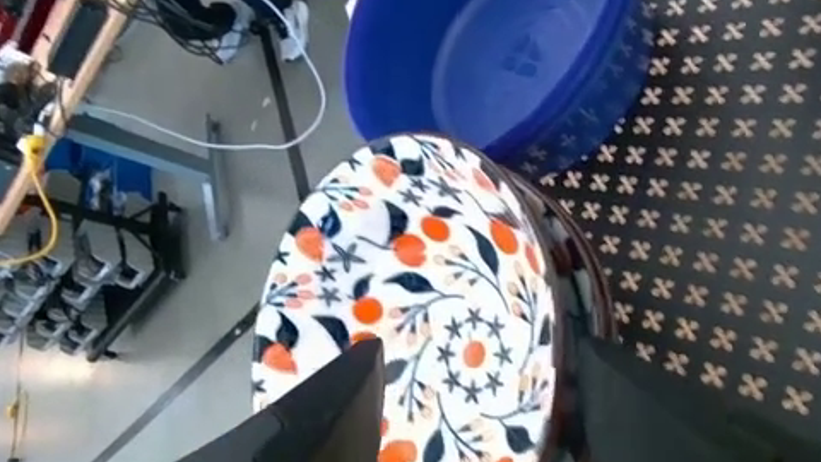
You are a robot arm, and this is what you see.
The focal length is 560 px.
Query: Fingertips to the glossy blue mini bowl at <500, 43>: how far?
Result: roughly 17.5 cm
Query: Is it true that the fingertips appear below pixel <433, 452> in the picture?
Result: no
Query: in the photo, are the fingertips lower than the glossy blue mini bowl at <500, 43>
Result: yes
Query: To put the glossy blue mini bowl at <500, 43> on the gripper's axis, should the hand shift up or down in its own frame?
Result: up
